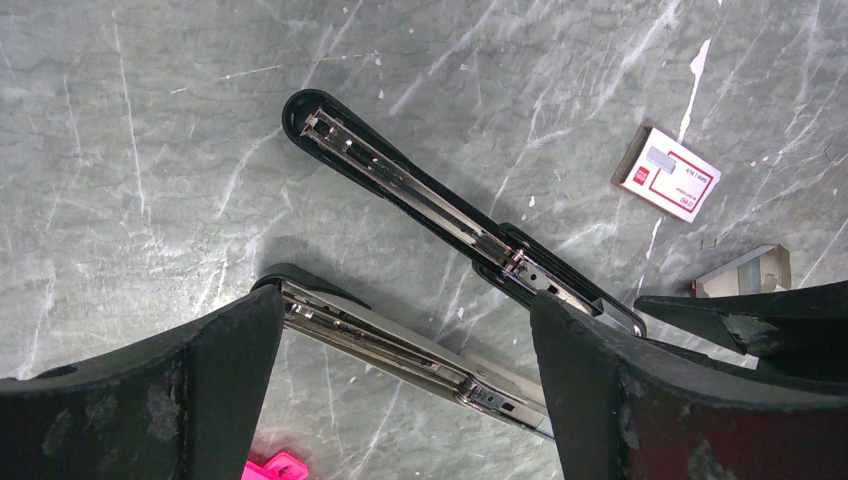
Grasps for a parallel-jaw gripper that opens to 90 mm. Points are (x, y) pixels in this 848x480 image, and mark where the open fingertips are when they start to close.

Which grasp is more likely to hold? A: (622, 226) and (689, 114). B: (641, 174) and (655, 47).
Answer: A

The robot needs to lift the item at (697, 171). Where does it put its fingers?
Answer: [[638, 218], [687, 133]]

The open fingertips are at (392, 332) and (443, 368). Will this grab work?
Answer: No

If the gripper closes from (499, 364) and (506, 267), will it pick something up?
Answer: No

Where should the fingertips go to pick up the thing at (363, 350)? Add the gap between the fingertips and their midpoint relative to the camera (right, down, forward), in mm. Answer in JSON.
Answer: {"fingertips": [[372, 386], [469, 317]], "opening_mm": 74, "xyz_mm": [-1, 68, 271]}

